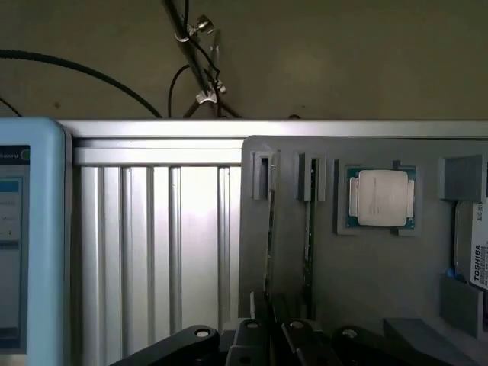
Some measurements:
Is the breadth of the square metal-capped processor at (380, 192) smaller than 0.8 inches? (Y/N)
N

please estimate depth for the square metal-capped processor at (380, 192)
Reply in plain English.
The z-distance from the camera to the square metal-capped processor at (380, 192) is 9 inches.

